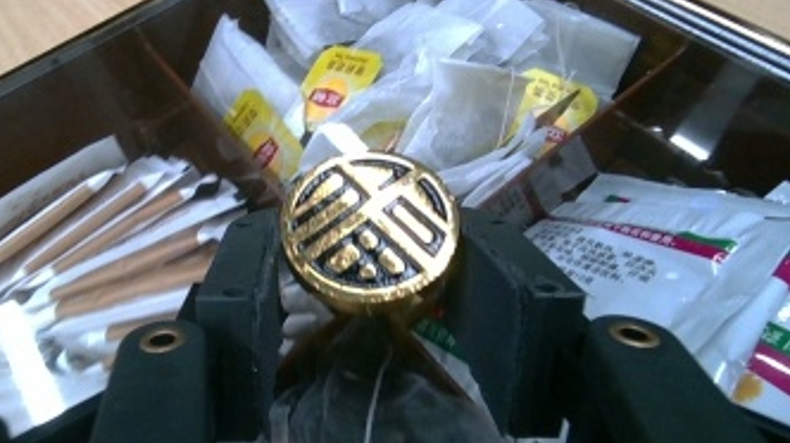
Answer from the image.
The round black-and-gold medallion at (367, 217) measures 0.030m across.
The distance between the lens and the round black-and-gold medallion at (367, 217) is 0.089m.
